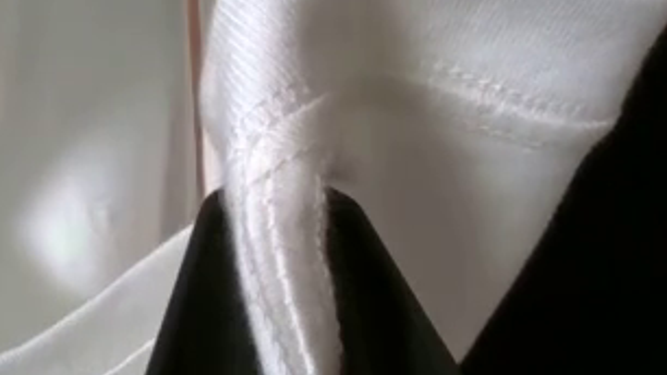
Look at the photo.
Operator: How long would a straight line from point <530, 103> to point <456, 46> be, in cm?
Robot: 2.1
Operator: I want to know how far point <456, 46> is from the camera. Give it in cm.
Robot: 14.4
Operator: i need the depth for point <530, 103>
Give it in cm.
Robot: 15.3
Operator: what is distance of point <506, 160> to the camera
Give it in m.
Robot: 0.159
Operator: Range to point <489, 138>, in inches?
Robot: 6.1
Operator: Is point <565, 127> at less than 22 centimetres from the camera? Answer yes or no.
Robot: yes
